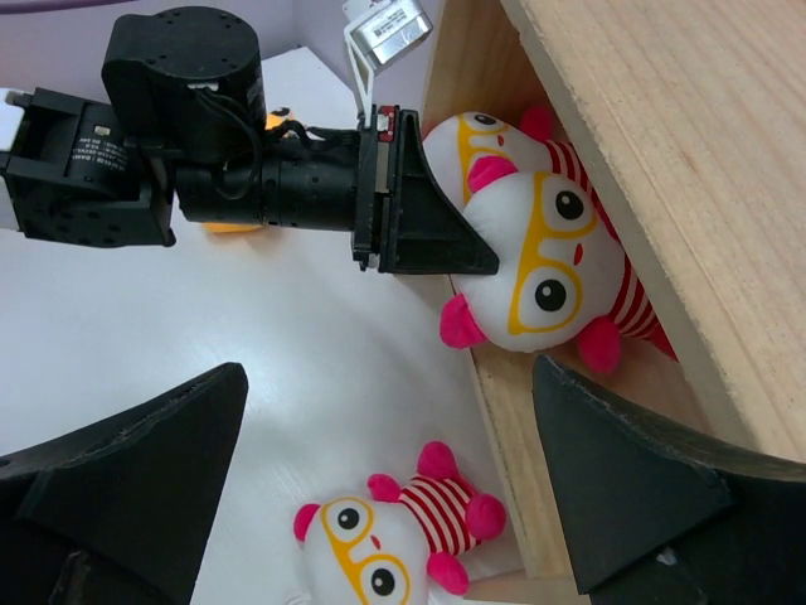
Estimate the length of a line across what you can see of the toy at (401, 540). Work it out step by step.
Physical size ≈ 18.1 cm
Endpoints: (310, 586), (492, 495)
Size in pixels = sqrt((492 - 310)^2 + (586 - 495)^2) = 203 px
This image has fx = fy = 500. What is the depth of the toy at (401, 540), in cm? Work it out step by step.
Distance = focal length * physical size / size in pixels = 500 * 18.1 / 203 = 44.6 cm
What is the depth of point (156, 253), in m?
0.637
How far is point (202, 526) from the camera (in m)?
0.116
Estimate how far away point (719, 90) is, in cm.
22.8
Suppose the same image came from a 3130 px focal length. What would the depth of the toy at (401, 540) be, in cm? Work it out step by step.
Distance = focal length * physical size / size in pixels = 3130 * 18.1 / 203 = 279.1 cm
